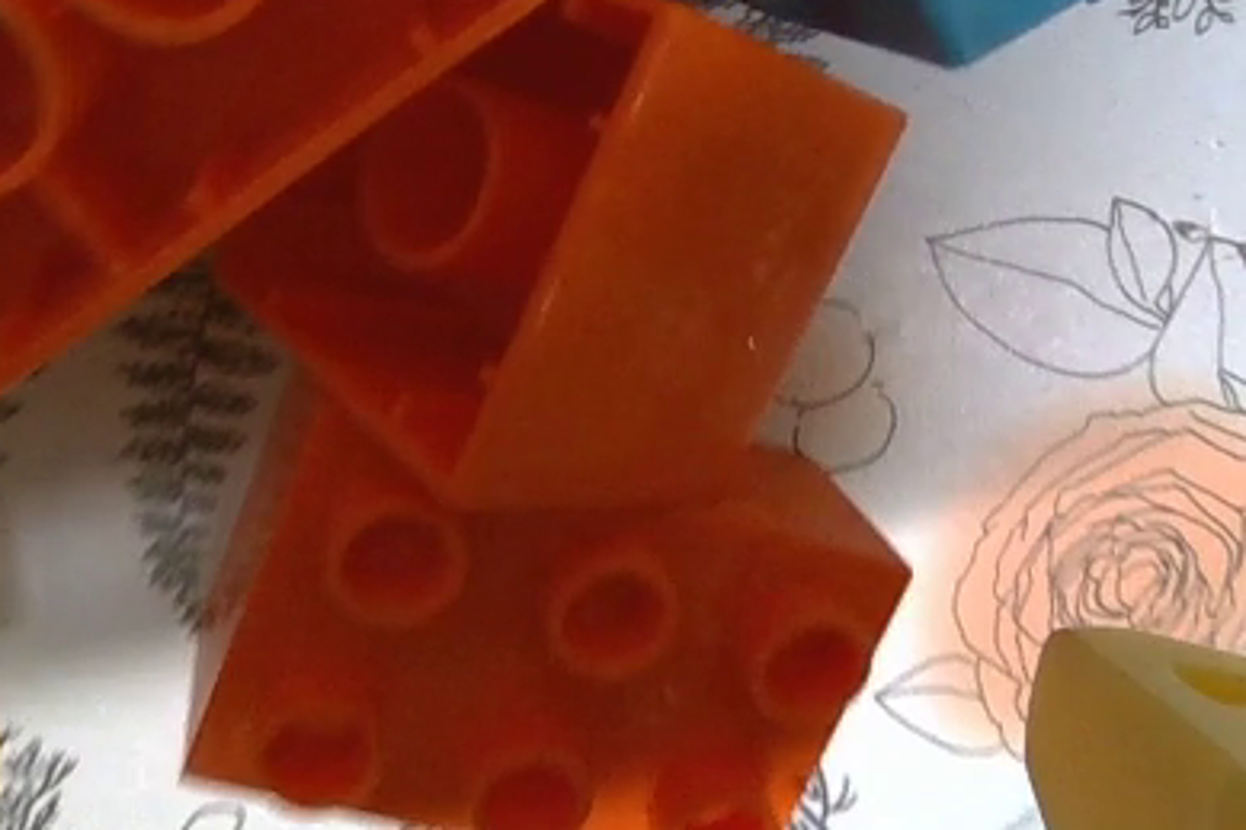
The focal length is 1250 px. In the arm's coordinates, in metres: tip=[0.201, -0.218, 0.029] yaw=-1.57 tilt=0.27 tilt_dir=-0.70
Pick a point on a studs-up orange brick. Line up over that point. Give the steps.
Studs-up orange brick: pixel (542, 658)
Spot straight below the gripper: (512, 692)
Offset right in the image ~ 0.001 m
Offset up in the image ~ 0.005 m
Image right, in the arm's axes = (cos(yaw), sin(yaw)) = (cos(-1.57), sin(-1.57)) = (0.001, -1.000)
Image up, in the arm's axes = (-sin(yaw), cos(yaw)) = (1.000, 0.001)
Move = offset right * image right + offset up * image up = 0.001 * (0.001, -1.000) + 0.005 * (1.000, 0.001) = (0.005, -0.001) m
New position = tip + move = (0.201, -0.218) + (0.005, -0.001) = (0.206, -0.219) m
Distance to move = sqrt(0.005**2 + (-0.001)**2) = 0.005 m
Already lined up (within 0.02 m)? 0.005 < 0.02, so yes
